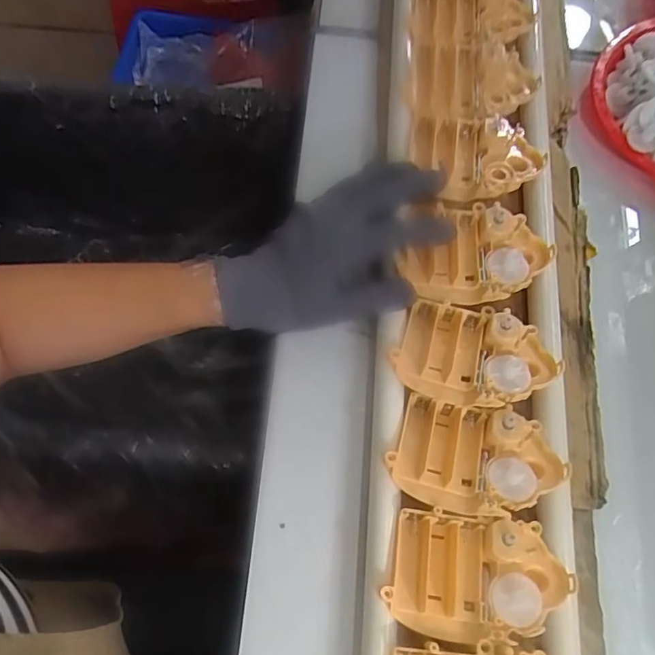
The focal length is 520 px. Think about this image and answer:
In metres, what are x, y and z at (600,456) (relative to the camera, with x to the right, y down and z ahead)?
(0.184, 0.090, 0.350)

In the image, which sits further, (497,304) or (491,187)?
(491,187)

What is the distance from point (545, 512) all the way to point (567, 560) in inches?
1.14

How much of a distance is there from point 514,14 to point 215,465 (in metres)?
0.45

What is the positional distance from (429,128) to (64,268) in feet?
0.96

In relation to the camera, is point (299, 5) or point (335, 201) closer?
point (335, 201)

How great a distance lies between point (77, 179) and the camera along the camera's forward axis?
0.68m

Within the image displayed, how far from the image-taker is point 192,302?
35.7 cm

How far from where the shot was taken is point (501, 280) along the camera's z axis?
1.218 feet

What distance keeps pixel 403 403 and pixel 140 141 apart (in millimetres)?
480

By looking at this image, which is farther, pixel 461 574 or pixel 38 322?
pixel 38 322

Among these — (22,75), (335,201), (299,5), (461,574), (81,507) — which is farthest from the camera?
(299,5)

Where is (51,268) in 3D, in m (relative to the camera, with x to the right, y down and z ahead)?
(-0.192, -0.038, 0.362)

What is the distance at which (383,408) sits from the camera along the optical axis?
330 millimetres

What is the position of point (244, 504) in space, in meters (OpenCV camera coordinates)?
(-0.057, 0.122, 0.334)

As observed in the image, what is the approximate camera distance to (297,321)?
0.37 m

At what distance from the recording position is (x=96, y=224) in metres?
0.74

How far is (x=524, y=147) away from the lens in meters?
0.43

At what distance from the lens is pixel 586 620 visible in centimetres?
29.4

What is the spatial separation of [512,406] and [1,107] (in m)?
0.63

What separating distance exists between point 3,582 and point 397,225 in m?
0.32

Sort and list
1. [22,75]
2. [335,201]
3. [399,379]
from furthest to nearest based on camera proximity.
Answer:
1. [22,75]
2. [335,201]
3. [399,379]

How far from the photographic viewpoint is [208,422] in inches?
24.85
